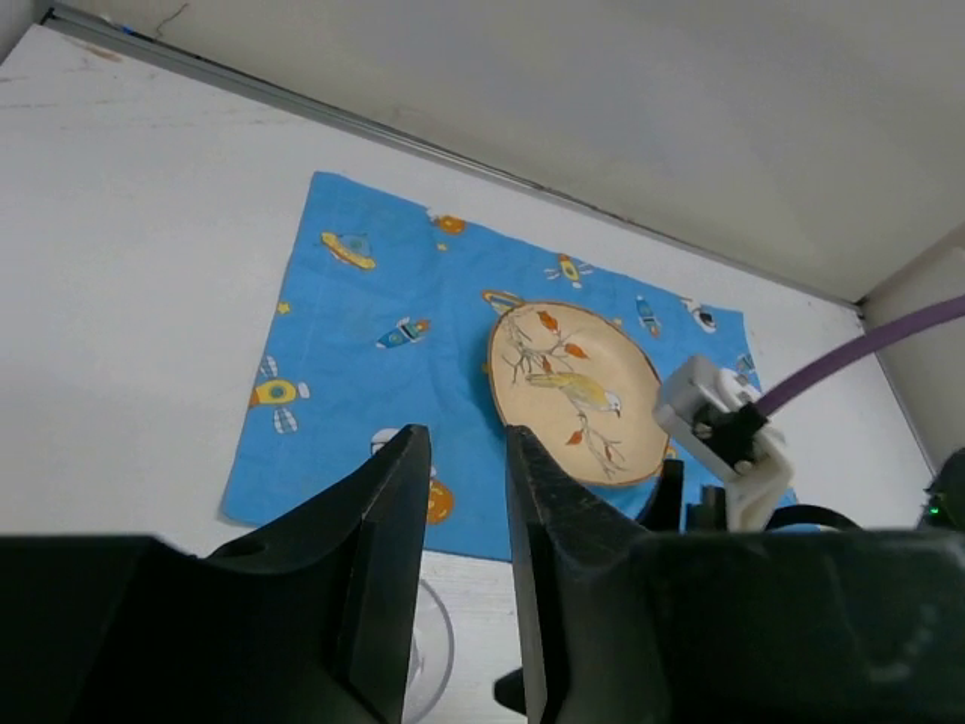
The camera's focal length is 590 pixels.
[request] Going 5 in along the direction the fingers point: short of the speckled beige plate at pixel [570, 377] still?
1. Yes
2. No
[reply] 1
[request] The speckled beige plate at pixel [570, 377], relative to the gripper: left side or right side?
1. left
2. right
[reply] 2
